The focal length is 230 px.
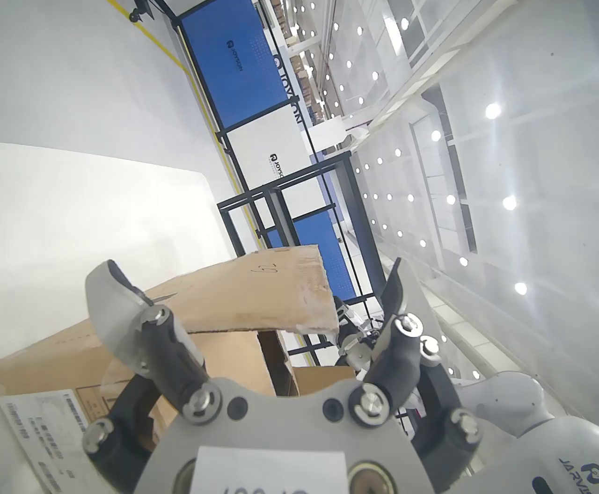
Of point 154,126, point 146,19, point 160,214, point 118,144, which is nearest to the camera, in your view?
point 160,214

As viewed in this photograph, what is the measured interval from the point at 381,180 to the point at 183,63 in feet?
16.88

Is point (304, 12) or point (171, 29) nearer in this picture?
point (171, 29)

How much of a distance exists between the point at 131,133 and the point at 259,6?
2.57 meters

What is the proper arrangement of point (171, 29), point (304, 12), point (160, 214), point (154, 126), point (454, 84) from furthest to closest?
point (304, 12) → point (454, 84) → point (171, 29) → point (154, 126) → point (160, 214)

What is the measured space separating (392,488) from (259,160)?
3.13m

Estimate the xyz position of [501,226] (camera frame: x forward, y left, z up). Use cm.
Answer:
(382.5, -388.8, 45.5)

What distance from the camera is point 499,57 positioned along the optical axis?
9.697 ft

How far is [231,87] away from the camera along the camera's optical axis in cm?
271.3

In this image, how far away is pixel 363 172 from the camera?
6097mm

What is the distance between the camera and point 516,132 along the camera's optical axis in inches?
123.83

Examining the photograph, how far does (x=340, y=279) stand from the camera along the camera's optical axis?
3.19 meters

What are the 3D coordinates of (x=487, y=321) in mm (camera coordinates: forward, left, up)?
(4407, -4167, -1453)

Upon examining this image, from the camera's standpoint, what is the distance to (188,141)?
6.918ft

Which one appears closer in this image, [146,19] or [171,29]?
[146,19]

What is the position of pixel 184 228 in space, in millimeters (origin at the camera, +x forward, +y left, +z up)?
(505, 231, 51)

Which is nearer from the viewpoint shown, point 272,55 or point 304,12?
point 272,55

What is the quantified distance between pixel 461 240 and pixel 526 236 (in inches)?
46.62

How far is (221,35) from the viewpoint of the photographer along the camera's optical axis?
8.438 feet

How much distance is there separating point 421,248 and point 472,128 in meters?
2.86

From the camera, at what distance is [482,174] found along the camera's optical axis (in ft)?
12.53

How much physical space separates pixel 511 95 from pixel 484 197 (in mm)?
1654

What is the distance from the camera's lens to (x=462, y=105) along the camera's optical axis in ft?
12.17
